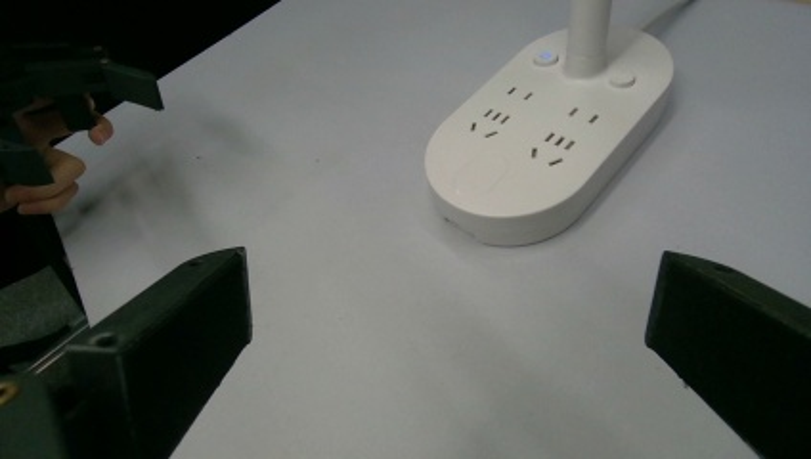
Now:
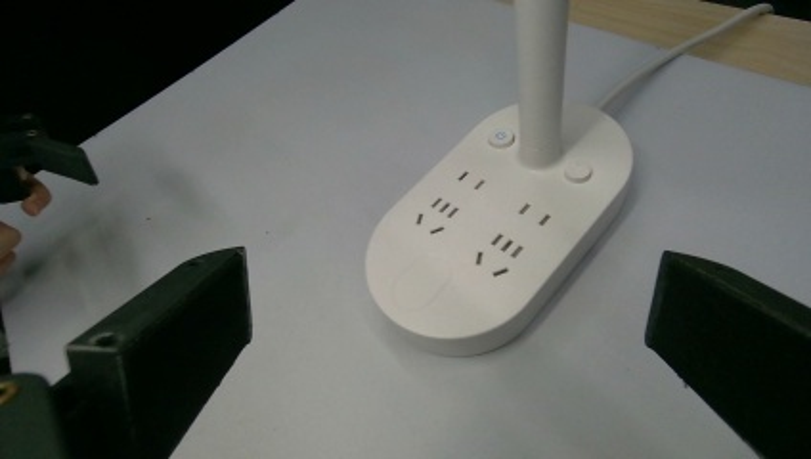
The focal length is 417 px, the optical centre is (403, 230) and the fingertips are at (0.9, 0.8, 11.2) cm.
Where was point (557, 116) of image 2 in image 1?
[604, 30]
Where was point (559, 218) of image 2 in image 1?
[607, 117]
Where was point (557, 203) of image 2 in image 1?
[604, 105]
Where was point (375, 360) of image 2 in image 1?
[433, 255]
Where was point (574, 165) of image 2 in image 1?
[618, 73]
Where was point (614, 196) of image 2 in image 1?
[658, 96]
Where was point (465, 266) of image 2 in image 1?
[521, 160]
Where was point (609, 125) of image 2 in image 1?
[650, 41]
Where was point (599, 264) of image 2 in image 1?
[645, 163]
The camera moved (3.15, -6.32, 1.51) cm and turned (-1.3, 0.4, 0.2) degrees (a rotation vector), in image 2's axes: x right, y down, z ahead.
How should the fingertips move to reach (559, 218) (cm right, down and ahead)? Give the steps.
Same point in image 1: (607, 117)
Lens distortion: small
Without the rotation = (607, 117) rotated by (1.3, -0.4, -0.2) degrees = (604, 106)
Shift in y = 106 − 218 = -112 px
Pixels from centre = 106 − 230 = -124 px
Depth = (focal length × move down − pixels from centre × move ahead) ÷ shift = (417 × (-6.32) − (-124) × 1.51) ÷ (-112) = (-2635.44 − (-187.24)) ÷ (-112) = -2448.2 ÷ (-112) = 21.9 cm
Right of the camera = (x − centre x) × depth ÷ focal length = (559 − 403) × 21.9 ÷ 417 = 8.2 cm
Down from the camera = (y − centre y) × depth ÷ focal length = (218 − 230) × 21.9 ÷ 417 = -0.6 cm
From the fingertips = (right, down, depth) − fingertips = (8.2, -0.6, 21.9) − (0.9, 0.8, 11.2) = (7.3, -1.4, 10.7) cm
Would closing now pinch that exact spot? no
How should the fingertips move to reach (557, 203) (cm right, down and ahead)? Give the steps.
Same point in image 1: (604, 105)
Lens distortion: small
Without the rotation = (604, 105) rotated by (1.3, -0.4, -0.2) degrees = (601, 94)
Shift in y = 94 − 203 = -109 px
Pixels from centre = 94 − 230 = -136 px
Depth = (focal length × move down − pixels from centre × move ahead) ÷ shift = (417 × (-6.32) − (-136) × 1.51) ÷ (-109) = (-2635.44 − (-205.36)) ÷ (-109) = -2430.08 ÷ (-109) = 22.3 cm
Right of the camera = (x − centre x) × depth ÷ focal length = (557 − 403) × 22.3 ÷ 417 = 8.2 cm
Down from the camera = (y − centre y) × depth ÷ focal length = (203 − 230) × 22.3 ÷ 417 = -1.4 cm
From the fingertips = (right, down, depth) − fingertips = (8.2, -1.4, 22.3) − (0.9, 0.8, 11.2) = (7.3, -2.2, 11.1) cm
Would closing now pinch that exact spot? no
